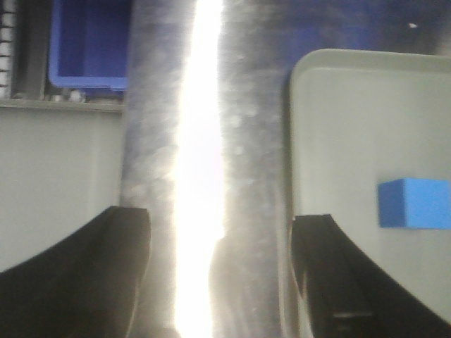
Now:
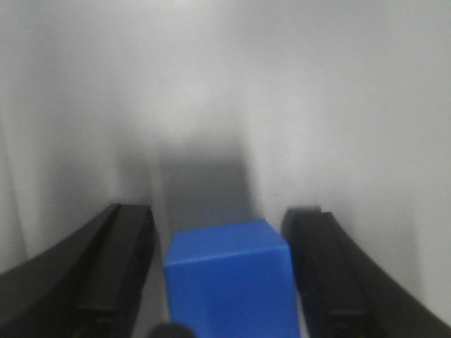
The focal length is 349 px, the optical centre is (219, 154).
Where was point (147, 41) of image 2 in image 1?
[376, 100]
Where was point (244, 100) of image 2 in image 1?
[417, 132]
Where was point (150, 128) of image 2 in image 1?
[374, 136]
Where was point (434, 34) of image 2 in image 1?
out of view
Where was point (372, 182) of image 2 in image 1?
out of view
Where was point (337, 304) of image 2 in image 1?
on the gripper
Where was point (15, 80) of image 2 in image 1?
[319, 105]
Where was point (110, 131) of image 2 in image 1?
[356, 134]
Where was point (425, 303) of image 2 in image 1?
out of view
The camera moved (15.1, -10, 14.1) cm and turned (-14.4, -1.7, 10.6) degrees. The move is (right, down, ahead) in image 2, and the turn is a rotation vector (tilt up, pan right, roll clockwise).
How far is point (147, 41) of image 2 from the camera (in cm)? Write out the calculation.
Match in image 1: (376, 100)
Lens distortion: small
With the camera's turn undone = (376, 100) rotated by (14.4, 1.7, -10.6) degrees = (380, -30)
Shift in x = 380 - 147 = 233 px
Pixels from centre = 380 - 219 = 161 px
Depth = (focal length * move right - pixels from centre * move ahead) / shift = (349 * 15.1 - 161 * 14.1) / 233 = (5269.9 - 2270.1) / 233 = 2999.8 / 233 = 12.9 cm
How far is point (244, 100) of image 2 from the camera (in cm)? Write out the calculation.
Match in image 1: (417, 132)
Lens distortion: small
With the camera's turn undone = (417, 132) rotated by (14.4, 1.7, -10.6) degrees = (428, -1)
Shift in x = 428 - 244 = 184 px
Pixels from centre = 428 - 219 = 209 px
Depth = (focal length * move right - pixels from centre * move ahead) / shift = (349 * 15.1 - 209 * 14.1) / 184 = (5269.9 - 2946.9) / 184 = 2323 / 184 = 12.6 cm
